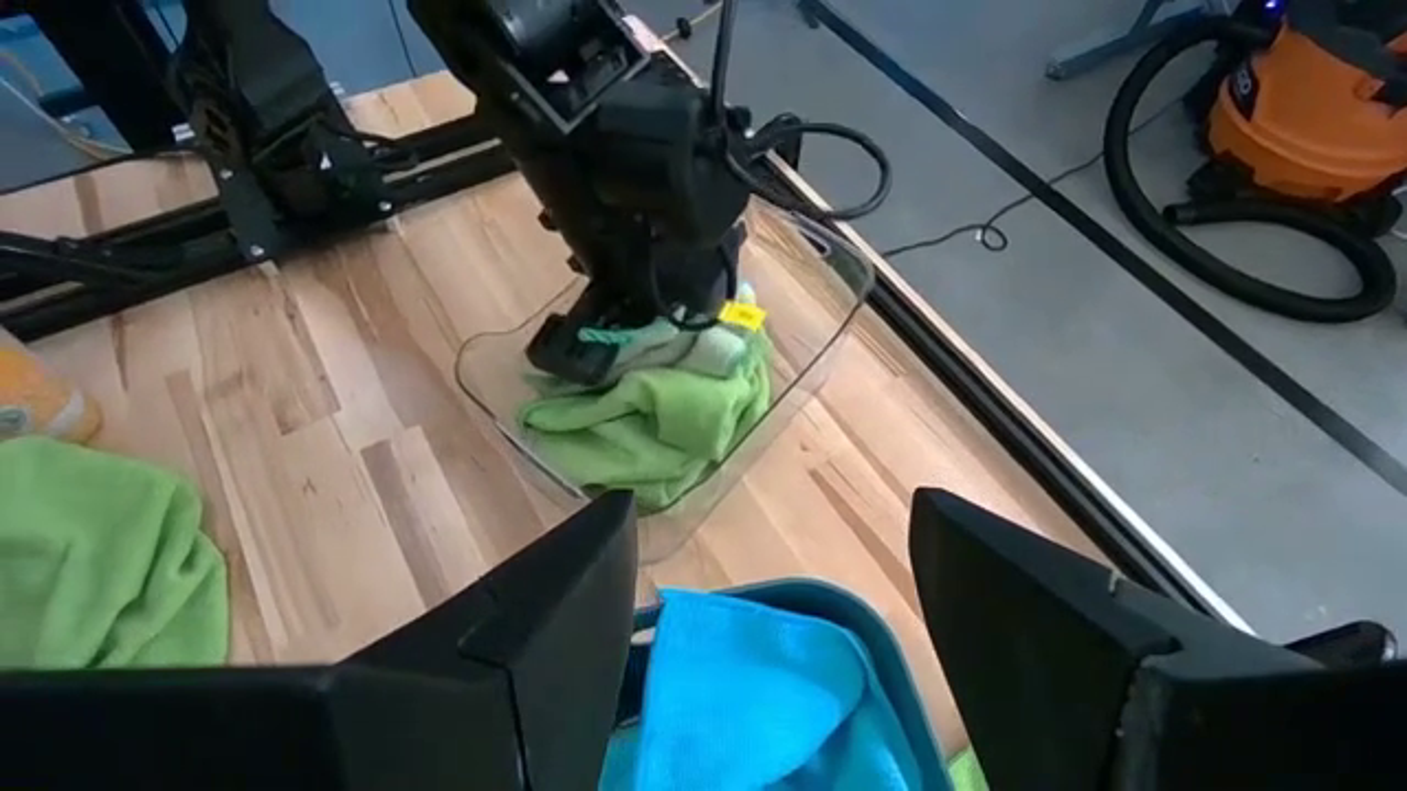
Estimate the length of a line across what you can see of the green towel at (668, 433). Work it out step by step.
True span ~ 15.4 cm
Edge pixels: (554, 468), (768, 403)
Span in the image = sqrt((768 - 554)**2 + (468 - 403)**2) = 224 px
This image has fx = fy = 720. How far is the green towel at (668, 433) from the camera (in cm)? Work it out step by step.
Distance = focal length * true span / span in the image = 720 * 15.4 / 224 = 49.5 cm
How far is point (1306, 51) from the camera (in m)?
1.753
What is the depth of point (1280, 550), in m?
1.423
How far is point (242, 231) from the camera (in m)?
0.585
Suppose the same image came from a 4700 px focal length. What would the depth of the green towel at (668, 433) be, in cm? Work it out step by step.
Distance = focal length * true span / span in the image = 4700 * 15.4 / 224 = 323.1 cm
